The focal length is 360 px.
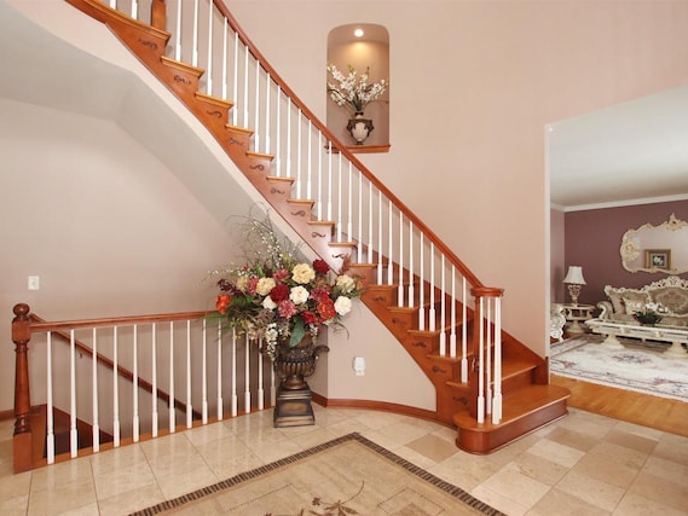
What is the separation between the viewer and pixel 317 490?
1.99 meters

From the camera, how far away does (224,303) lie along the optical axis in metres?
2.61

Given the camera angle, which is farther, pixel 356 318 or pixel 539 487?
pixel 356 318

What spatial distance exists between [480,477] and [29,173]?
4.02m

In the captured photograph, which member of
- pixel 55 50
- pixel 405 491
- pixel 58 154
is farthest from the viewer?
pixel 58 154

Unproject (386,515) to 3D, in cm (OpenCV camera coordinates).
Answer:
(21, 128, 179)

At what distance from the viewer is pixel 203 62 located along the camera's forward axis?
143 inches

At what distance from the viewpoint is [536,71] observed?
328 centimetres

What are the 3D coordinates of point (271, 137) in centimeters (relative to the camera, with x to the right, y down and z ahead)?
(-73, -122, 364)

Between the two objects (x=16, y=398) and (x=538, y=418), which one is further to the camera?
(x=538, y=418)

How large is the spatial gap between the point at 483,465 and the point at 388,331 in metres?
1.13

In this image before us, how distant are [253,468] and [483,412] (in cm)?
152

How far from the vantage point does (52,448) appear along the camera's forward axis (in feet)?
7.33

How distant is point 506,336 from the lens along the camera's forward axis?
11.3 feet

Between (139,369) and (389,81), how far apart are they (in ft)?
13.4

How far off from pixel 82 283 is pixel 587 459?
4.10 m

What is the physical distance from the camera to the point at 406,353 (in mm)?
2904

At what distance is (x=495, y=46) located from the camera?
354 centimetres

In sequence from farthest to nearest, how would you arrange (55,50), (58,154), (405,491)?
(58,154) > (55,50) > (405,491)

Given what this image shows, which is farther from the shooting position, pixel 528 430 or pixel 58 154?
pixel 58 154

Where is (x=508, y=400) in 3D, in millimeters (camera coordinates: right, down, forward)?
(1292, 1119, 2825)

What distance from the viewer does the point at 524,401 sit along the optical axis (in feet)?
9.16

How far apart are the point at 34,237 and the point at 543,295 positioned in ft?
14.5
